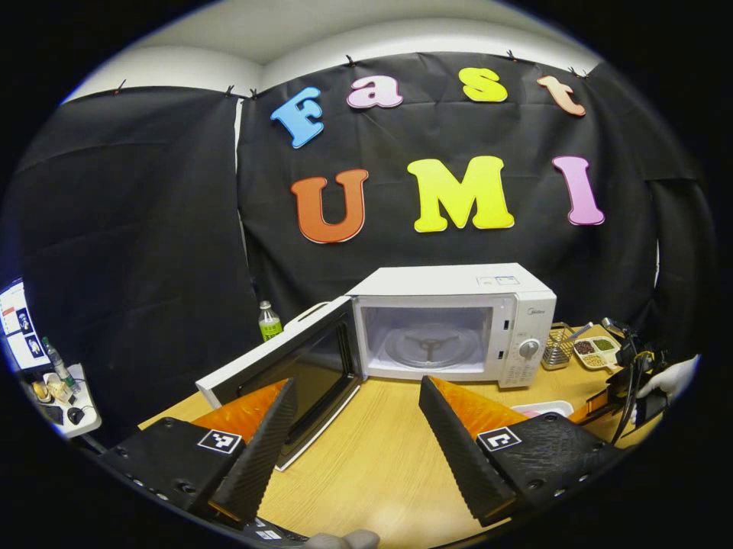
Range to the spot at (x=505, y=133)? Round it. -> 0.64 meters
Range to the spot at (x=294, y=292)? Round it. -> 0.96 meters
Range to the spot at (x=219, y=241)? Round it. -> 0.82 meters
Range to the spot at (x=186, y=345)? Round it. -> 0.73 meters
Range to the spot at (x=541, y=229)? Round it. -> 0.67 meters
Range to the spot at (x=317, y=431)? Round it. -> 0.35 meters
